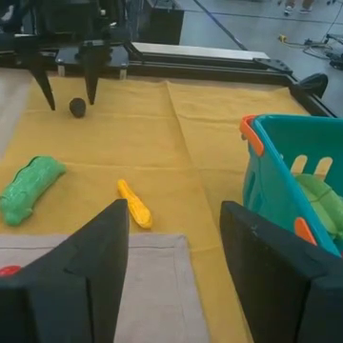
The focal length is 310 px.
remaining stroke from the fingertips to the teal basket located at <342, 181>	0.20 metres
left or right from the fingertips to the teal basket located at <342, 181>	right
